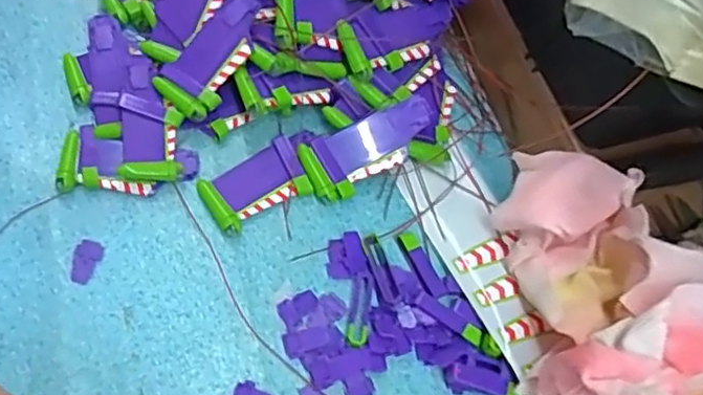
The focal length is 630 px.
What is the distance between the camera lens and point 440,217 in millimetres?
432

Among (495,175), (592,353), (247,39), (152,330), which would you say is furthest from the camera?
(495,175)

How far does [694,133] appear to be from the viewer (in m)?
0.433

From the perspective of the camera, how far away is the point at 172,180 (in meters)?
0.402

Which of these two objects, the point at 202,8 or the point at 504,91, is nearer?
the point at 202,8

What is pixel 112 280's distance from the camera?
0.373 m

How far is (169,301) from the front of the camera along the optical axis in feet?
1.237

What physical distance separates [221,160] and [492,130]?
199mm

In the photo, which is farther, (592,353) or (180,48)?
(180,48)

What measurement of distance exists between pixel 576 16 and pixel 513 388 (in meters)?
0.206

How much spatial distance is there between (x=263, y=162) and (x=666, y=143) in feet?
0.820

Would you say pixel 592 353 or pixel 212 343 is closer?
pixel 592 353

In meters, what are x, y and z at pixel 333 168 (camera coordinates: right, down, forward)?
(-0.014, -0.020, 0.420)

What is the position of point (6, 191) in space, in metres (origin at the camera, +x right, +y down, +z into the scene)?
(-0.222, -0.003, 0.372)

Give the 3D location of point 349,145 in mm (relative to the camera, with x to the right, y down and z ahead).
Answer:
(-3, -35, 421)

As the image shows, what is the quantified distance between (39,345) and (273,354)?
14.0 cm

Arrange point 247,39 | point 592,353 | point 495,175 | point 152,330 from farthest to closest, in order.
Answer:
point 495,175
point 247,39
point 152,330
point 592,353

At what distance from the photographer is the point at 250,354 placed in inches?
14.82

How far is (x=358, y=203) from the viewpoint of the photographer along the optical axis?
1.419 feet

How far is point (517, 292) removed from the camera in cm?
41.0

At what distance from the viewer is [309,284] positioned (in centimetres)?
40.2

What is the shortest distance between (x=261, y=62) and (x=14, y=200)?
7.33 inches

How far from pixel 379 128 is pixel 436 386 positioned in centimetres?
16.4
